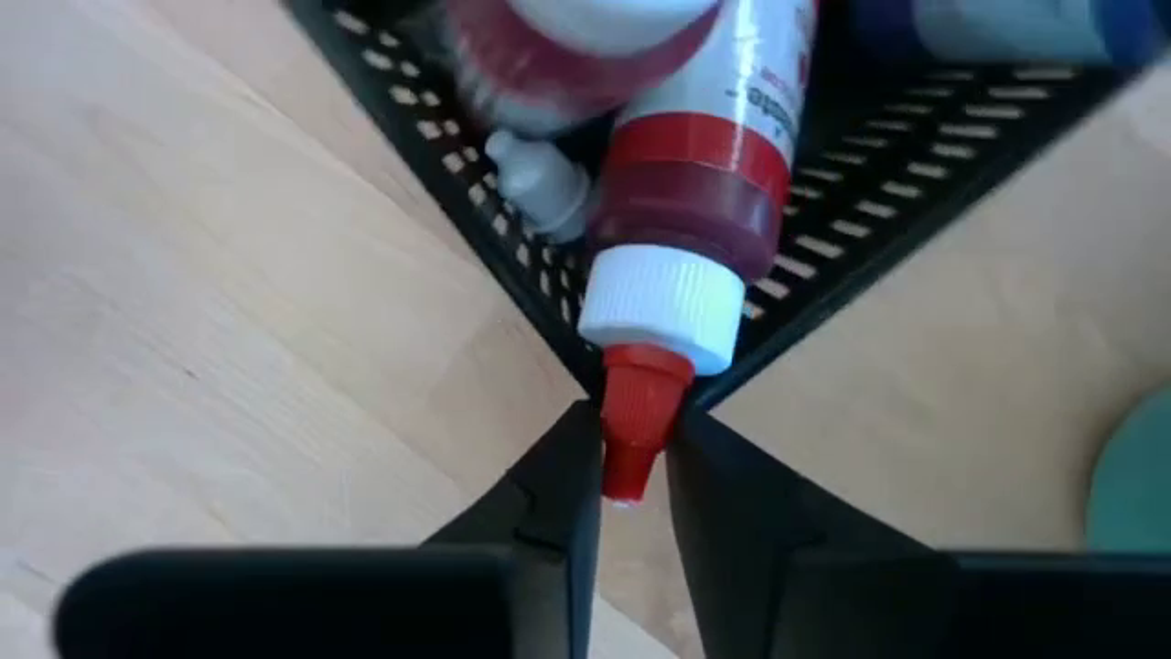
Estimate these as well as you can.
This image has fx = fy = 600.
Can you work out the 3D position of the red squeeze bottle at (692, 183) relative to the camera? Please use x right, y down, z forward and give the numbers in centimetres.
=> (1.8, -2.3, 9.5)
